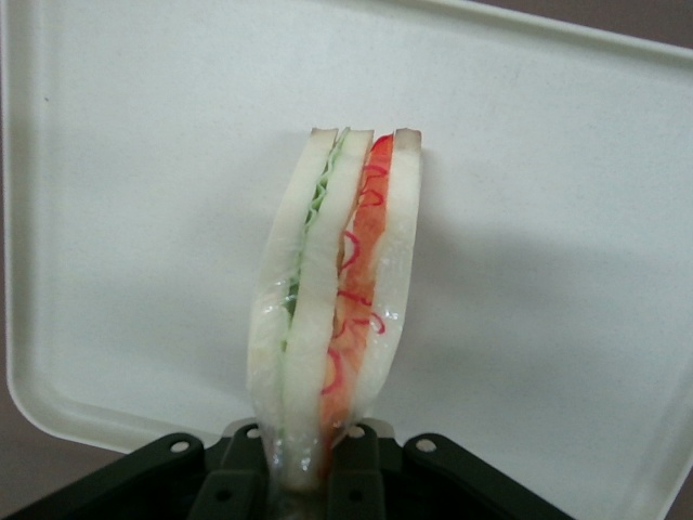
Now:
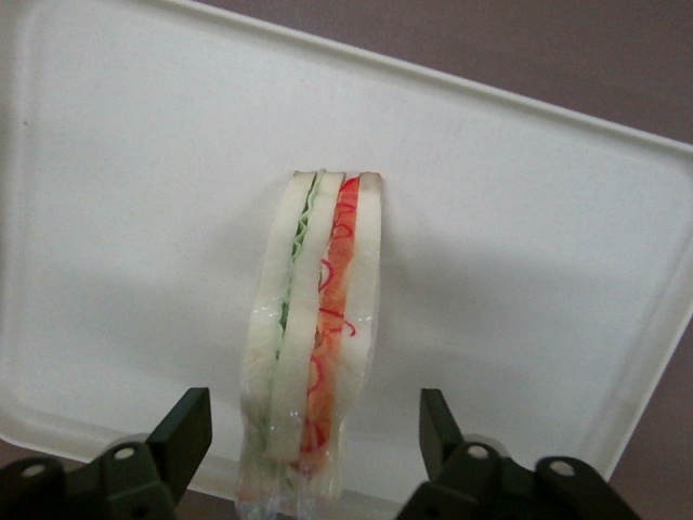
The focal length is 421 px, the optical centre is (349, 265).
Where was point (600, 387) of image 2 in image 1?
[681, 359]
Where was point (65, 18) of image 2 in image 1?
out of view
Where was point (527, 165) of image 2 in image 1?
[595, 111]
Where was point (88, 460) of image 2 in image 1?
[130, 451]
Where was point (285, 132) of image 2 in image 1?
[321, 91]
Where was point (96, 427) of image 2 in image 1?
[137, 418]
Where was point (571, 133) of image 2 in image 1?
[647, 70]
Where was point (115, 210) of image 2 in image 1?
[143, 188]
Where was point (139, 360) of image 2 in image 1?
[176, 346]
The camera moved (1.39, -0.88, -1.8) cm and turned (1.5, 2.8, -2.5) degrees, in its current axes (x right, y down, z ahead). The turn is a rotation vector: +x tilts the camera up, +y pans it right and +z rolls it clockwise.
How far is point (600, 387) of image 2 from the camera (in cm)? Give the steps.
In image 1: (681, 359)
Lens distortion: small
Without the rotation = (681, 359) rotated by (-1.5, -2.8, 2.5) degrees = (646, 381)
Shift in x = 646 − 600 = 46 px
Pixels from centre = 646 − 349 = 297 px
Depth = (focal length × move right − pixels from centre × move ahead) ÷ shift = (421 × 1.39 − 297 × (-1.8)) ÷ 46 = (585.19 − (-534.6)) ÷ 46 = 1119.79 ÷ 46 = 24.3 cm
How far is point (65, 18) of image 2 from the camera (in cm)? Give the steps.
In image 1: out of view, so can't triangulate
Depth by eye ≈ 20.5 cm
